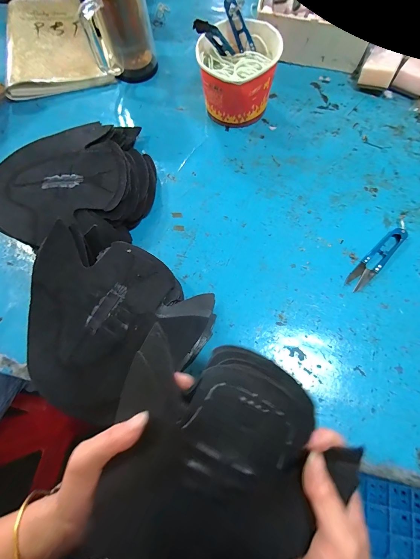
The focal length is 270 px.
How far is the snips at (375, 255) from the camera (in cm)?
34.0
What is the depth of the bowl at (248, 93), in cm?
40.0
